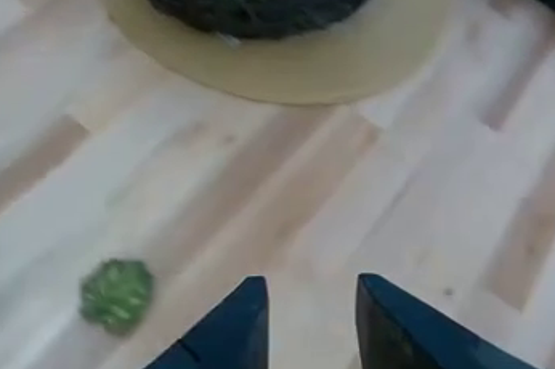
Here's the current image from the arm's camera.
Q: How much should the hand move up or down, in its own frame, to line up with the tan disc near column 331, row 66?
A: 1.4 cm up
Q: Looking at the wrist camera feed, what's the up/down separation between the basket near column 307, row 0 and the gripper's pointing line?
A: 7.0 cm up
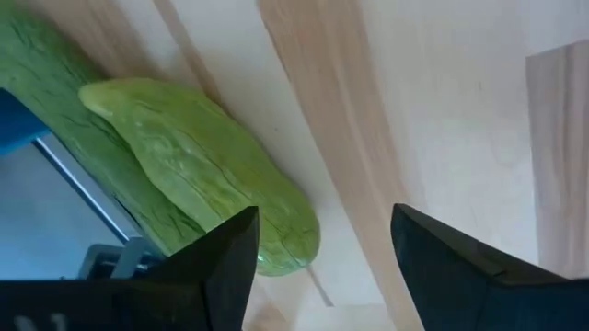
Q: How much should the hand move up or down, in its own frame, to line up with the light green vegetable near column 207, row 165?
A: 1.2 cm up
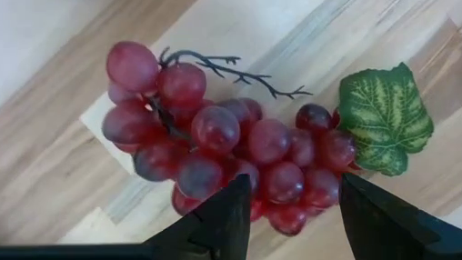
Q: How much should the hand move up or down, in its own frame, to line up with the leaf near column 385, row 115?
A: 1.6 cm up
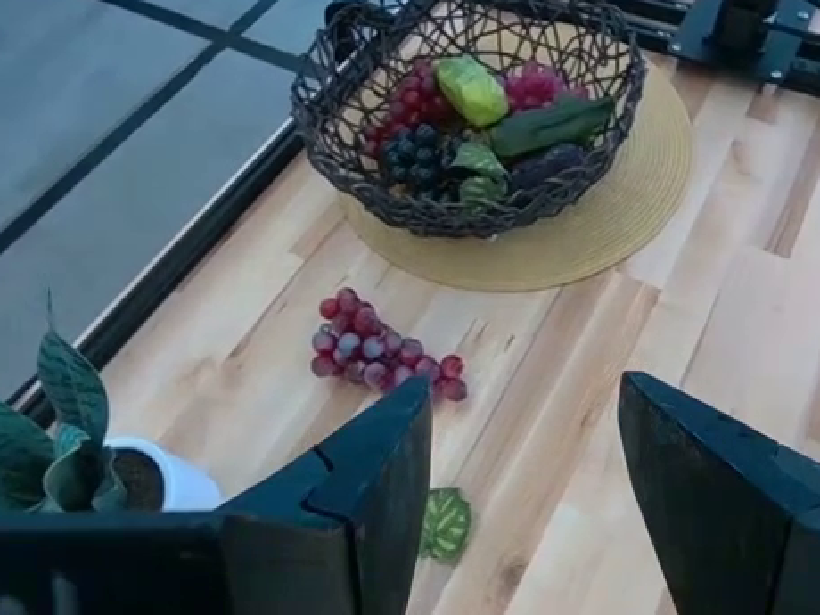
Q: How much should the hand move up or down, in its own frame, to line up with the green leaf near column 448, row 519?
A: 23.2 cm down
